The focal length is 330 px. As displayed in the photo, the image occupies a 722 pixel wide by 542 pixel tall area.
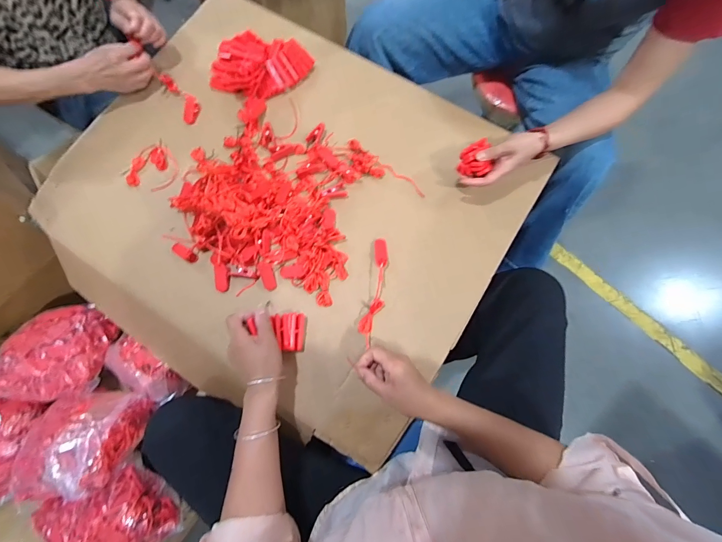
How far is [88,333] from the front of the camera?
678mm

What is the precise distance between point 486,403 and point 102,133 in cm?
89.7

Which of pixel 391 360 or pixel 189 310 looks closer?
pixel 391 360

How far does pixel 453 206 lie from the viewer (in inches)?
24.17

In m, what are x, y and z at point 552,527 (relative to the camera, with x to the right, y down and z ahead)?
(0.154, 0.205, 0.267)

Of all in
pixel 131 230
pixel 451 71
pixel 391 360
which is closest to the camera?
pixel 391 360

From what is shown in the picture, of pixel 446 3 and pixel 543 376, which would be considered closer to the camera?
pixel 543 376

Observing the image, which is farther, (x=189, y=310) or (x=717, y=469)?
(x=717, y=469)

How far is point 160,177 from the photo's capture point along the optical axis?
635 mm

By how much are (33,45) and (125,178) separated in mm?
366

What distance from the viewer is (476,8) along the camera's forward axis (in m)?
0.717

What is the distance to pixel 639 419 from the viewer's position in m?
0.888

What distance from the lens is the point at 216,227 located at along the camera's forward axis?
572 mm

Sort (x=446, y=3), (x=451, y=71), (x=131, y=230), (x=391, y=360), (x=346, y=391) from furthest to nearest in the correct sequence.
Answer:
(x=451, y=71), (x=446, y=3), (x=131, y=230), (x=346, y=391), (x=391, y=360)

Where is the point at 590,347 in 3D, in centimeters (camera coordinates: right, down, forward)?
(64.4, 21.6, 93.7)

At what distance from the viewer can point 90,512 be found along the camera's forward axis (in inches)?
22.54

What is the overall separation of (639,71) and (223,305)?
2.635 ft

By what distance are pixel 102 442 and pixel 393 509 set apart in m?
0.534

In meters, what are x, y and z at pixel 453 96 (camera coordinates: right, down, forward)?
(0.334, -0.630, 1.210)

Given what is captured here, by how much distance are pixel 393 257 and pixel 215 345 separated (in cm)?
34.3

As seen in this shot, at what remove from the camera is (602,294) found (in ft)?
3.281

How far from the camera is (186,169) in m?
0.641

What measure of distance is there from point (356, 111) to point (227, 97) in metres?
0.265
